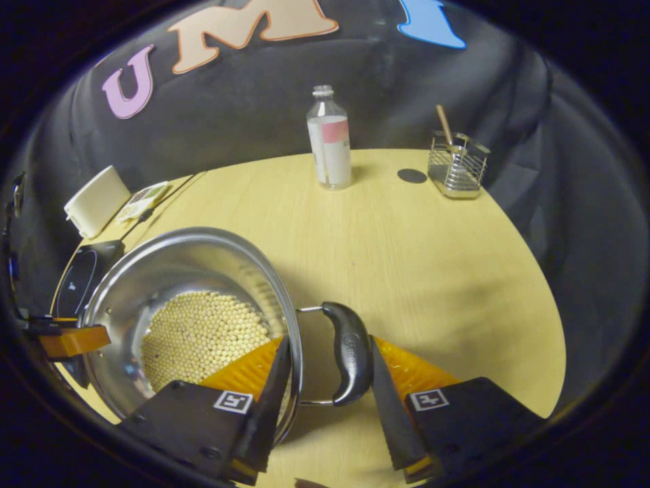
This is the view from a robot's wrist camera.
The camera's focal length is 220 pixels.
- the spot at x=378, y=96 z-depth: 342 millimetres
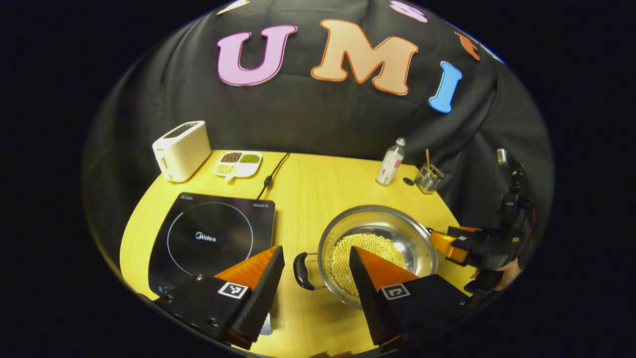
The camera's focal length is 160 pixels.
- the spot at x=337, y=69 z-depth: 360 millimetres
